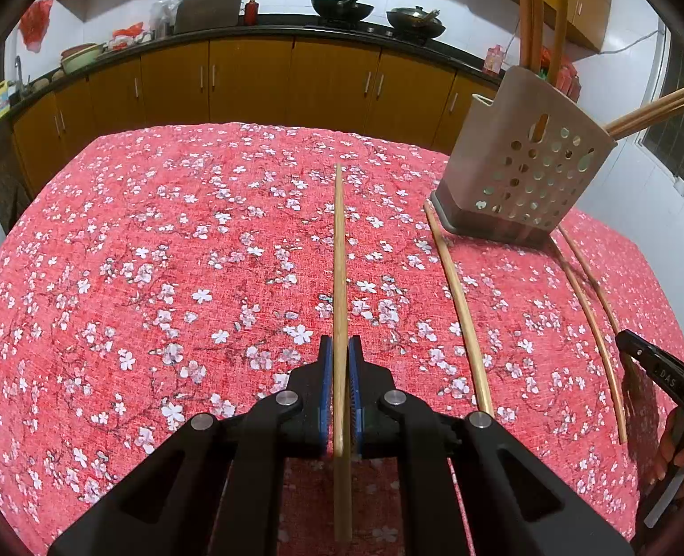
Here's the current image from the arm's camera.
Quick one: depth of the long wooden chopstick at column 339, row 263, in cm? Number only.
16.1
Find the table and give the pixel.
column 162, row 276
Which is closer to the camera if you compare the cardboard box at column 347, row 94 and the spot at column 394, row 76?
no cardboard box visible
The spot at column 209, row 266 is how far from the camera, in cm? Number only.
14.8
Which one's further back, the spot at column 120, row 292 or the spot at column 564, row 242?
spot at column 564, row 242
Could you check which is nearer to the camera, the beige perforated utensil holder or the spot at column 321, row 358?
spot at column 321, row 358
